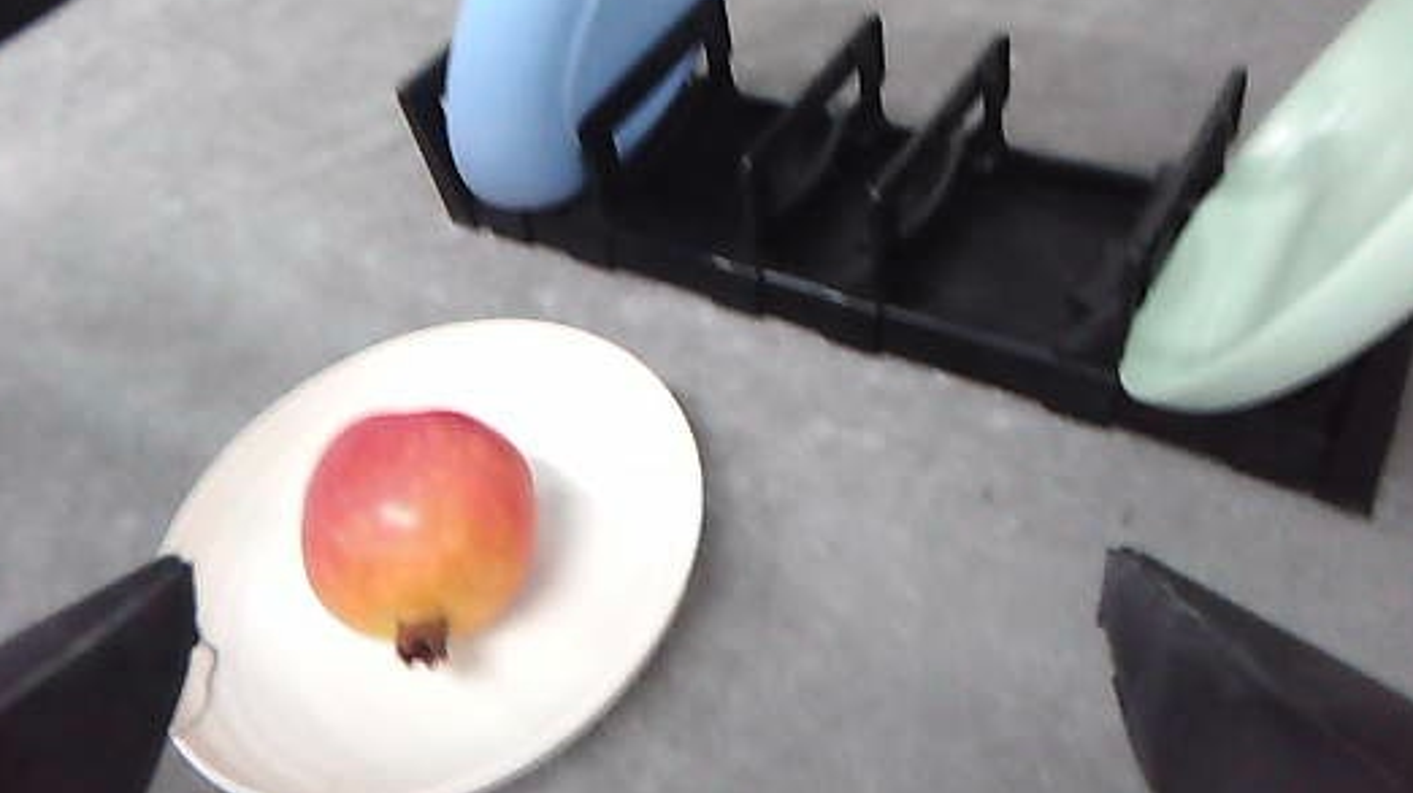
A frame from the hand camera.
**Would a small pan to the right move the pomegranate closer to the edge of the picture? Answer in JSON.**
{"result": "yes"}

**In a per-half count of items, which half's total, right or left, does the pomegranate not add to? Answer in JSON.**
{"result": "right"}

